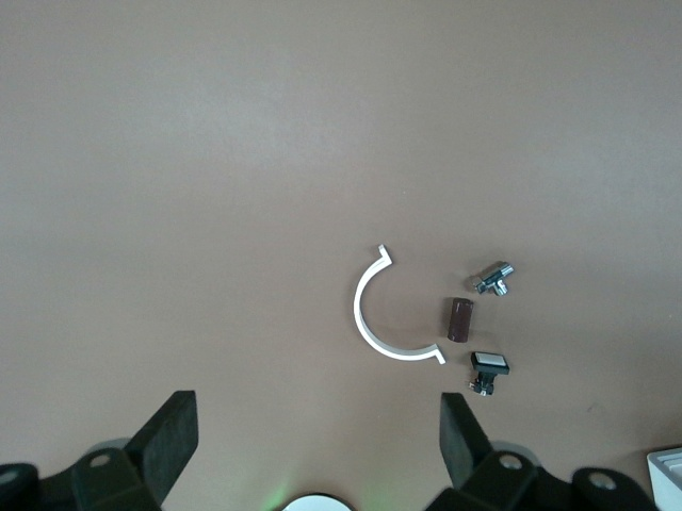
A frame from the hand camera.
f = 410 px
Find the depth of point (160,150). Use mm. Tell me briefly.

The depth of point (160,150) is 619 millimetres.

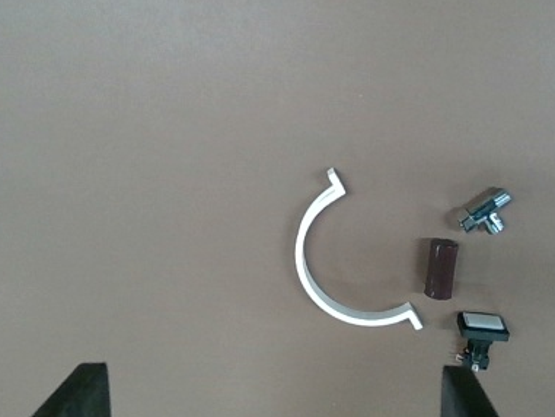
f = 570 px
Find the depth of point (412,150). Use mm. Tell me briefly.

The depth of point (412,150) is 595 millimetres.

